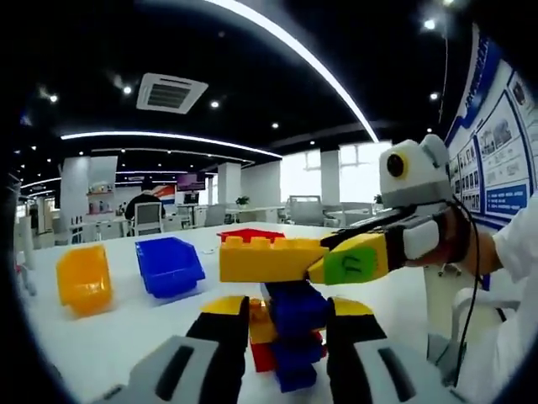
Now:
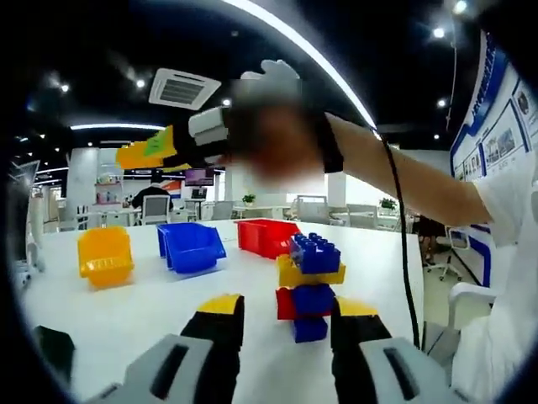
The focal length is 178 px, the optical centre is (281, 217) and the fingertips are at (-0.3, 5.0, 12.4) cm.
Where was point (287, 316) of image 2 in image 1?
[267, 367]
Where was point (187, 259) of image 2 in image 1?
[164, 283]
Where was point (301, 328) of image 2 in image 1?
[287, 369]
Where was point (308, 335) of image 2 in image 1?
[294, 386]
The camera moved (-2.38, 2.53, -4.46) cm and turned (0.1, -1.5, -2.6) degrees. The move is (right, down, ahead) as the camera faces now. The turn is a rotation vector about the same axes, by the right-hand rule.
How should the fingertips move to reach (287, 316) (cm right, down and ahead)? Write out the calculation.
In image 1: (267, 367)
Lens distortion: too large to triangulate
Depth ≈ 15.3 cm
Right of the camera ≈ 0.6 cm
Down from the camera ≈ 9.5 cm
From the fingertips = (right, down, depth) - fingertips = (0.6, 9.5, 15.3) - (-0.3, 5.0, 12.4) = (0.9, 4.5, 2.9) cm
Between the fingers? no
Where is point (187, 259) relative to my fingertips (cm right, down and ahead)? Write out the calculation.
In image 1: (164, 283)
Lens distortion: too large to triangulate
Depth ≈ 28.2 cm
Right of the camera ≈ -16.9 cm
Down from the camera ≈ 7.5 cm
From the fingertips = (right, down, depth) - fingertips = (-16.9, 7.5, 28.2) - (-0.3, 5.0, 12.4) = (-16.6, 2.5, 15.8) cm
Between the fingers? no
